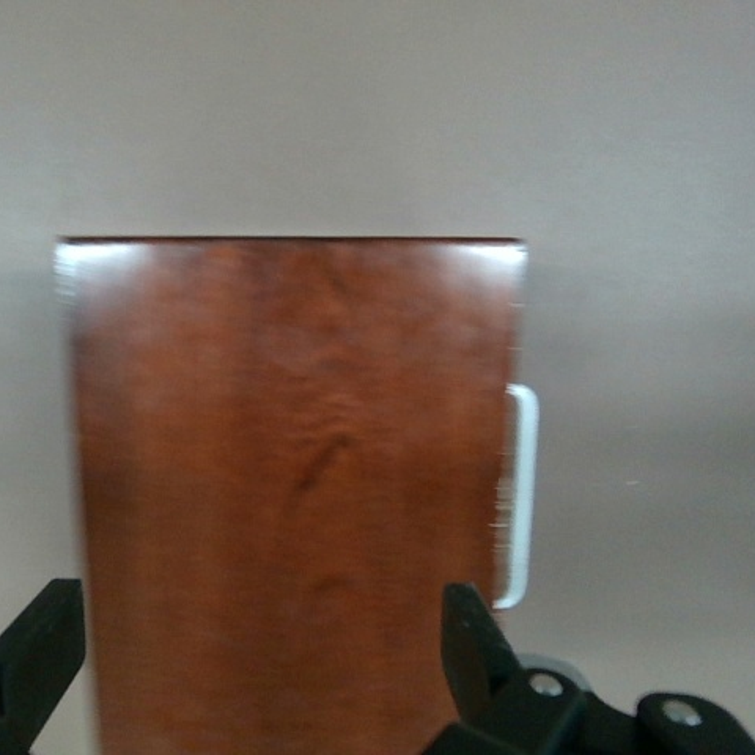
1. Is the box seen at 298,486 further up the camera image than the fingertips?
Yes.
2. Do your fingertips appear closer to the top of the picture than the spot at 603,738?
Yes.
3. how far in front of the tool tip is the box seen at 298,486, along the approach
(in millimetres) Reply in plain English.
The approach-axis offset between the TCP and the box seen at 298,486 is 196 mm.
